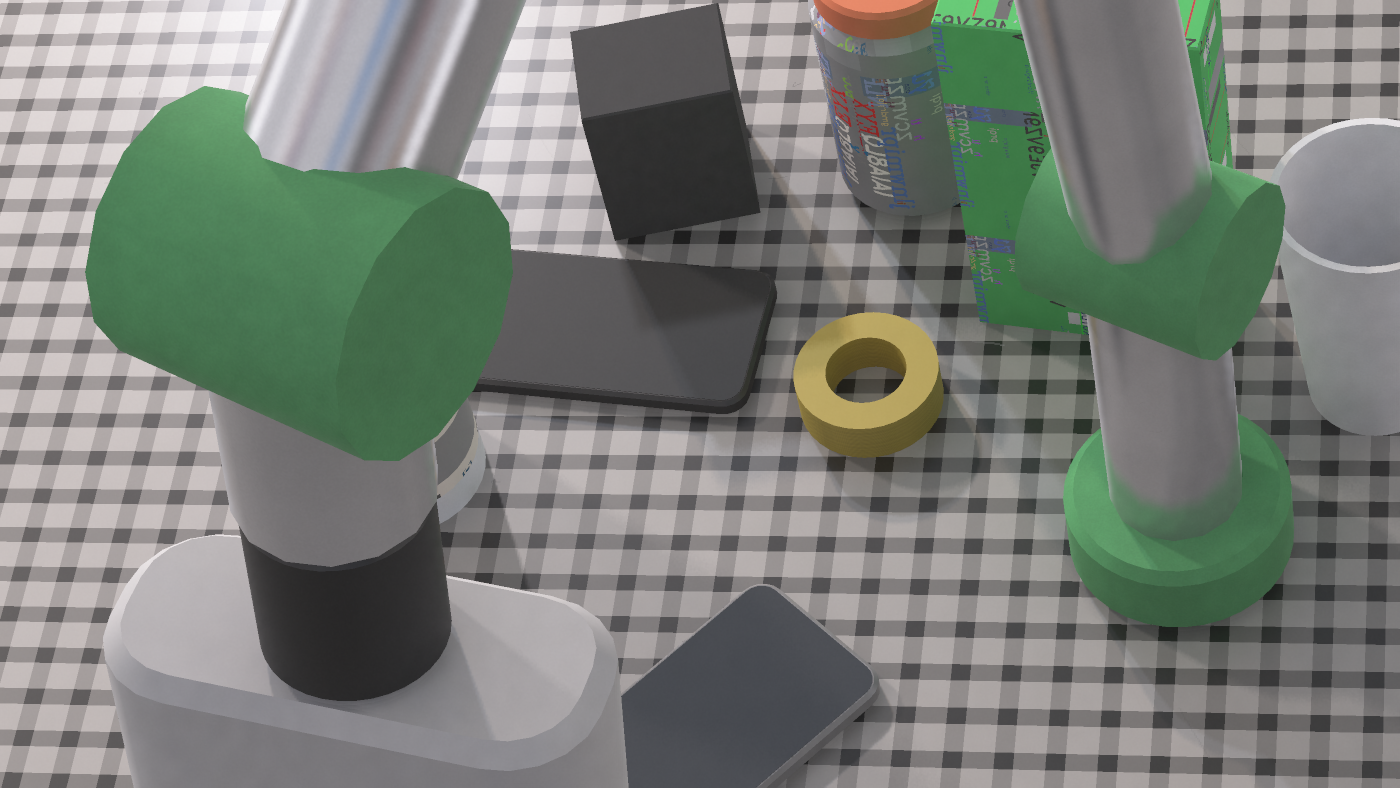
the phone at pixel 631,332 depth from viewpoint ... 156 centimetres.
point 733,698 depth from viewpoint ... 144 centimetres.
the box at pixel 664,121 depth from viewpoint ... 154 centimetres.
point 1257,337 depth from viewpoint ... 152 centimetres.
